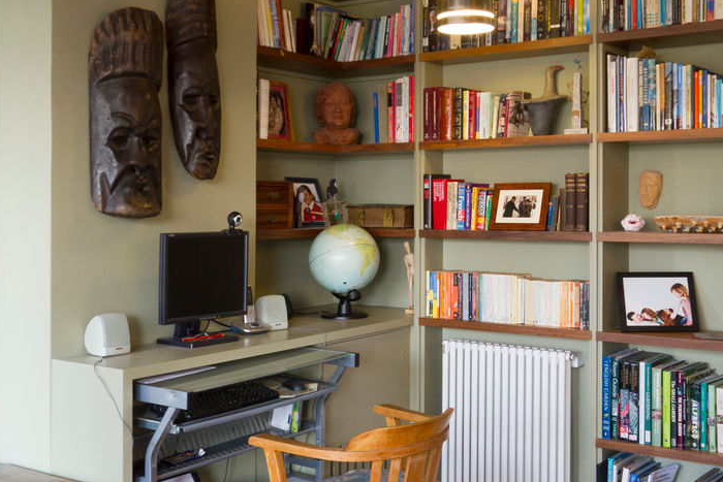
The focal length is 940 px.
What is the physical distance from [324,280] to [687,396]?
1690mm

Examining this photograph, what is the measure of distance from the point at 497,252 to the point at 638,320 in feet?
2.80

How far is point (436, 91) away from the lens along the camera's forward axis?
175 inches

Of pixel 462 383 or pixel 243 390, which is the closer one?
pixel 243 390

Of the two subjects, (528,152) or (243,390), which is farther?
(528,152)

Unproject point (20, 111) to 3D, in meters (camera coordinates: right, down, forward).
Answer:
(-1.16, -0.44, 3.38)

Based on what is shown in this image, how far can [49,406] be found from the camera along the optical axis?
3269 millimetres

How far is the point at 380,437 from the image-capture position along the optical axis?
9.23ft

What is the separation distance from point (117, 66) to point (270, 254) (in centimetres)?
158

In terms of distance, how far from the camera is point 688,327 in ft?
12.7

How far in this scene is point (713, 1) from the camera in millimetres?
3630

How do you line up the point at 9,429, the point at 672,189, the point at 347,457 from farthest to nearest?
the point at 672,189 > the point at 9,429 > the point at 347,457

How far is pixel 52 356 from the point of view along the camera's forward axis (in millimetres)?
3269

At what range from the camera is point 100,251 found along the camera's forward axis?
3.44m

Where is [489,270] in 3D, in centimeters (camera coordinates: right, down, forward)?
(64, 15, 460)

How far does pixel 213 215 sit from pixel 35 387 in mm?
956

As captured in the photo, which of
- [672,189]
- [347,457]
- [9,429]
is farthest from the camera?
[672,189]

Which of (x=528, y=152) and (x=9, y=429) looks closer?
(x=9, y=429)

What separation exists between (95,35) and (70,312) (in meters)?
0.96

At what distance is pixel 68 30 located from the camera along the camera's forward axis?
11.0ft

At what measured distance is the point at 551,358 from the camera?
4050 mm

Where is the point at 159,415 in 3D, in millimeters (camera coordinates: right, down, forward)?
(-656, 578, 3144)

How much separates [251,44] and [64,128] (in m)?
0.98
